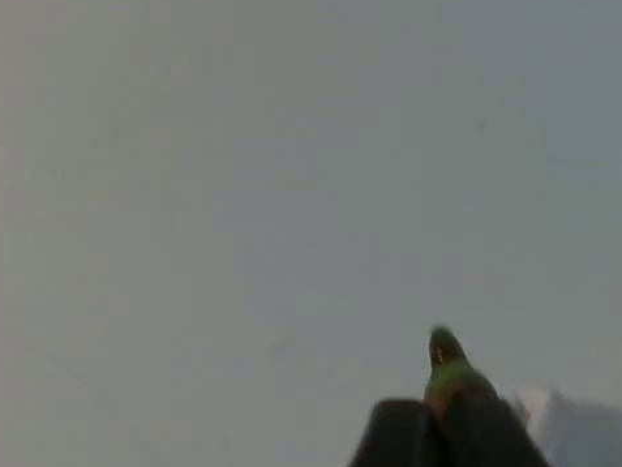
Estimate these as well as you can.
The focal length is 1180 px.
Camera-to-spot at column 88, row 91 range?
From the viewpoint of this photo, the spot at column 88, row 91 is 22.2in away.

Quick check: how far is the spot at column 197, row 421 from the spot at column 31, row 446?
The straight-line distance between the spot at column 197, row 421 and the spot at column 31, row 446 is 3.7in.

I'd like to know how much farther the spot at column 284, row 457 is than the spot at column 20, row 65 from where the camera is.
Along the optical axis, the spot at column 284, row 457 is offset behind the spot at column 20, row 65 by 3.4in.

